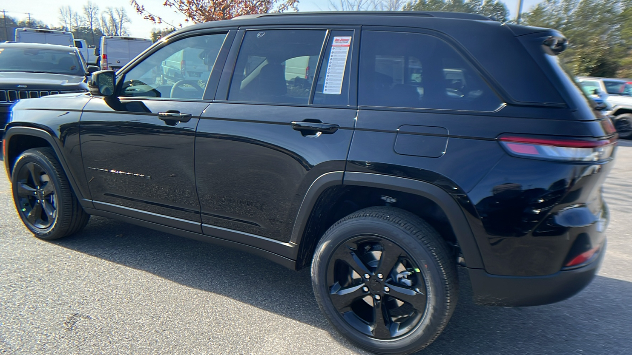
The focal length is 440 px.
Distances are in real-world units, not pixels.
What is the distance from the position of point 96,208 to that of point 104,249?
0.42m

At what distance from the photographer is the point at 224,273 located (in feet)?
11.3

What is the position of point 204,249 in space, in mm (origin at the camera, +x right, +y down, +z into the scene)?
(-979, 637, 3877)

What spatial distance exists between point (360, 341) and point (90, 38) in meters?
90.8

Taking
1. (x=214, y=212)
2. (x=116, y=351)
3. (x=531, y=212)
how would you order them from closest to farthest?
(x=531, y=212) < (x=116, y=351) < (x=214, y=212)

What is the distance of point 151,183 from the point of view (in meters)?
3.19

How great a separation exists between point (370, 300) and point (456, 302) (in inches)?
25.6

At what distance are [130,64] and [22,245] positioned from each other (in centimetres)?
185

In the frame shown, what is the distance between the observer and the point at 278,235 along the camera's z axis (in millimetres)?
2758

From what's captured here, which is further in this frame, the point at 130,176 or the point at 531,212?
the point at 130,176

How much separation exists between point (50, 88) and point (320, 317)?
21.5ft

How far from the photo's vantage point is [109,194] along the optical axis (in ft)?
11.4

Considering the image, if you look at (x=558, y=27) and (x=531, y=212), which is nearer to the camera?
(x=531, y=212)

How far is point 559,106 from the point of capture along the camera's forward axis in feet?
6.69

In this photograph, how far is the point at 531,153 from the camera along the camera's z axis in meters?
2.02

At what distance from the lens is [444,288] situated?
87.5 inches

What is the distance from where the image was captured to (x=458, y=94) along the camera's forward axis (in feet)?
7.32

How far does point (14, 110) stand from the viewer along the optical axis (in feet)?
12.7

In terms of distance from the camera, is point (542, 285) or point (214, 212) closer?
point (542, 285)

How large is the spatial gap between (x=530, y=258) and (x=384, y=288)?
0.75 meters

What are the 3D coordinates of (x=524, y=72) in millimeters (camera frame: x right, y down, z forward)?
(989, -498, 2108)

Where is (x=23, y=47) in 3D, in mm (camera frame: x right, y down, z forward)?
(-5718, -2544, 8654)

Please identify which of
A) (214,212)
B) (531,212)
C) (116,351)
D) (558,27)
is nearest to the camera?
(531,212)
